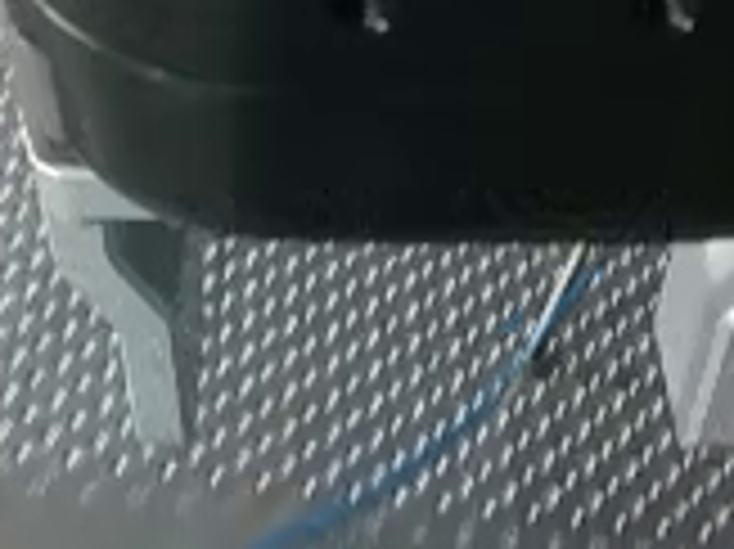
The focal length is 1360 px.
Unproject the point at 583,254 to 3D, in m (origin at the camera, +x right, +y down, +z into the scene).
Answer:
(0.112, -0.010, 0.711)

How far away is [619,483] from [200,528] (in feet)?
0.635

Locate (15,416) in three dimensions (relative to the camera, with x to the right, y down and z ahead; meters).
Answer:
(-0.147, 0.059, 0.567)

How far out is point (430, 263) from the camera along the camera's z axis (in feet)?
2.264

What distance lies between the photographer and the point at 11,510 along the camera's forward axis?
0.535m

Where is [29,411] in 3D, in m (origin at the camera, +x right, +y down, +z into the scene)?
(-0.142, 0.058, 0.571)

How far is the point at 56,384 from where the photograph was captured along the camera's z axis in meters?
0.583

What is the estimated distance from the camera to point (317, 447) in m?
0.592

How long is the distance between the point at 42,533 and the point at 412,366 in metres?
0.192

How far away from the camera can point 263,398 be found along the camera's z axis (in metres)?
0.604

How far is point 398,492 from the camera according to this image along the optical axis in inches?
23.02

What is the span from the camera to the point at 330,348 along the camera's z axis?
63.4 centimetres

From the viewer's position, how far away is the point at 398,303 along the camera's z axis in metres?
0.665

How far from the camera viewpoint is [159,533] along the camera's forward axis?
0.543 metres
